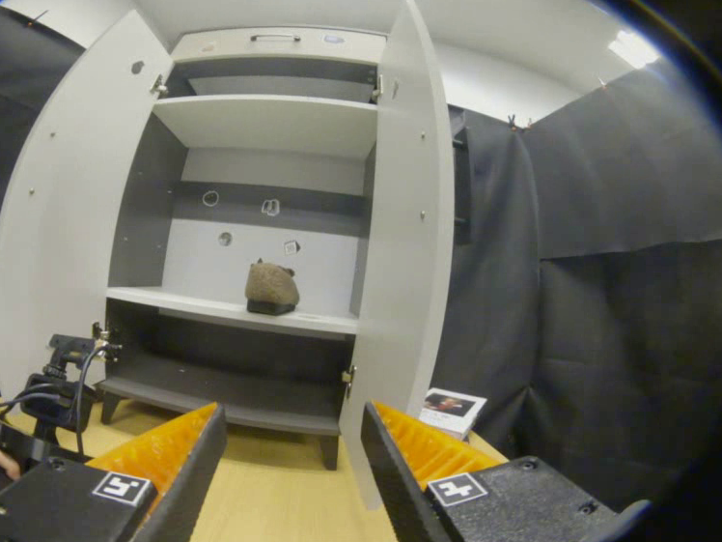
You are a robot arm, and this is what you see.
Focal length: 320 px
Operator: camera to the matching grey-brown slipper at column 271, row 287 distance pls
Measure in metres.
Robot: 0.447 metres
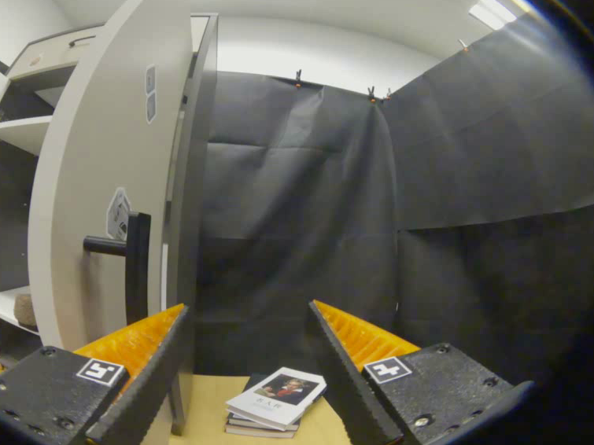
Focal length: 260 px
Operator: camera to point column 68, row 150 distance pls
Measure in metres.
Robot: 0.072 metres
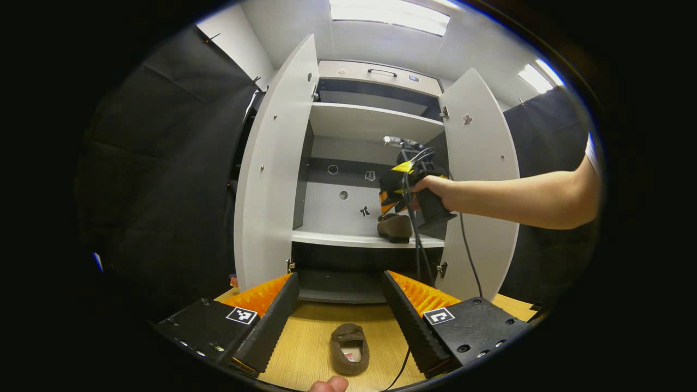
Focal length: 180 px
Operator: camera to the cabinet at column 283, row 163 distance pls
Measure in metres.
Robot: 0.334 metres
